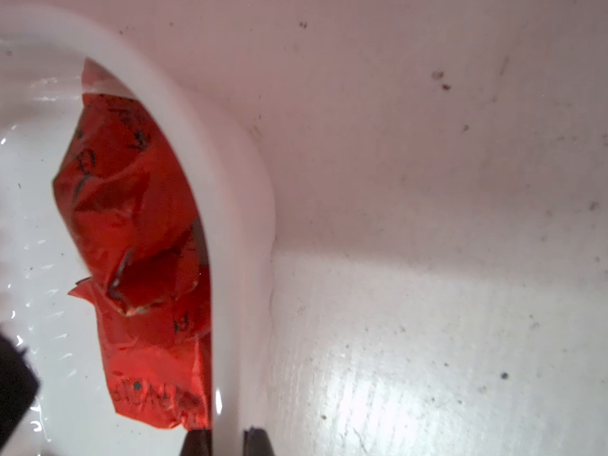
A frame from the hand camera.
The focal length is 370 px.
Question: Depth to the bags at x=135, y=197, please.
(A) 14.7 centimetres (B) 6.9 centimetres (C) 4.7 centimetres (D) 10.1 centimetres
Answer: (D) 10.1 centimetres

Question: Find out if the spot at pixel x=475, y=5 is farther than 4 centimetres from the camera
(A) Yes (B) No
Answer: (A) Yes

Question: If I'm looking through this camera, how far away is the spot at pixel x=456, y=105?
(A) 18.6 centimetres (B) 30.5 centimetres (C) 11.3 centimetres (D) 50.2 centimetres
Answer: (C) 11.3 centimetres

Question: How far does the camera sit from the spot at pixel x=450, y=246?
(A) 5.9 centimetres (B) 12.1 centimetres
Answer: (B) 12.1 centimetres

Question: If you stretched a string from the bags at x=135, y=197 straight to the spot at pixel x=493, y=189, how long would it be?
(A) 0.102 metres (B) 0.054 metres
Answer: (A) 0.102 metres

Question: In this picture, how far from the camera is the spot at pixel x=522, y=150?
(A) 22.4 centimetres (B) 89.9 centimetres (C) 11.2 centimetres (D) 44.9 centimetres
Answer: (C) 11.2 centimetres

